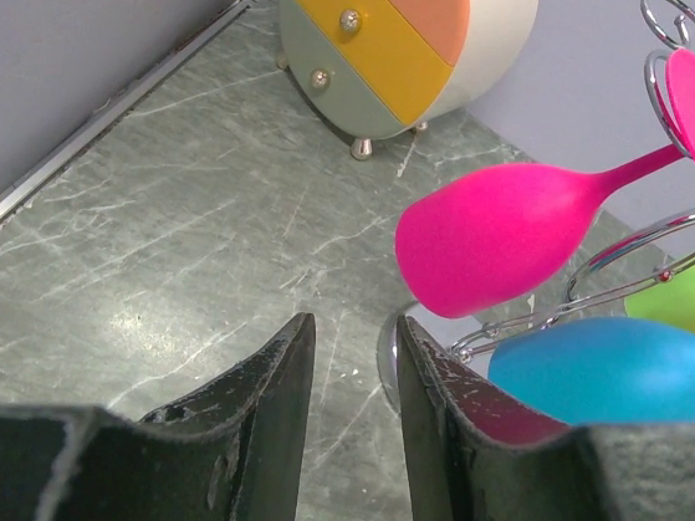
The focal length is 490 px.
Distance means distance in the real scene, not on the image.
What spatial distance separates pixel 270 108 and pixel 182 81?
0.10 metres

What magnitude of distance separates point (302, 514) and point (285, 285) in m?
0.20

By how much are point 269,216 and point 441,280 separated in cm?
25.2

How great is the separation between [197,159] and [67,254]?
0.16 meters

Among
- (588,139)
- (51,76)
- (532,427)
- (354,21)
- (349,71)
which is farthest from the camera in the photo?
(588,139)

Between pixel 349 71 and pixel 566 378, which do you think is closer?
pixel 566 378

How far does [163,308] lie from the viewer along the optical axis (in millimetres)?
401

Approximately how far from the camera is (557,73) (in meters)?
0.67

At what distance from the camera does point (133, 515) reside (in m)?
0.04

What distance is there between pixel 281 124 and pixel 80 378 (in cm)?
34.4

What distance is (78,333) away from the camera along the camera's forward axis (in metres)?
0.36

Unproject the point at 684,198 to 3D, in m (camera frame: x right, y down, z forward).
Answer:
(0.525, -0.097, 0.738)

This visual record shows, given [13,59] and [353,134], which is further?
[353,134]

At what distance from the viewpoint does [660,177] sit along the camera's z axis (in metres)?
0.73

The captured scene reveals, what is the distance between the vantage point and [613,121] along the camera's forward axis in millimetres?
690

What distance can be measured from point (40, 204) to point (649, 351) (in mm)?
440

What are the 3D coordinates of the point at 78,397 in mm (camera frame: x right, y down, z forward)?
(-190, 97, 344)

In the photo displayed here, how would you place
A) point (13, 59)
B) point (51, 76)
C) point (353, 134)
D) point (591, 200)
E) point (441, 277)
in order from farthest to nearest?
point (353, 134), point (51, 76), point (13, 59), point (441, 277), point (591, 200)

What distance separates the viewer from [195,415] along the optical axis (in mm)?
75

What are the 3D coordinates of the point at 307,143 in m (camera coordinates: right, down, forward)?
(-0.046, -0.136, 0.570)

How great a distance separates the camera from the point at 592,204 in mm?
236

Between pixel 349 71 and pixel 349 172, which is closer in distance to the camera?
pixel 349 71

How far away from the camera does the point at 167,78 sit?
52.6cm
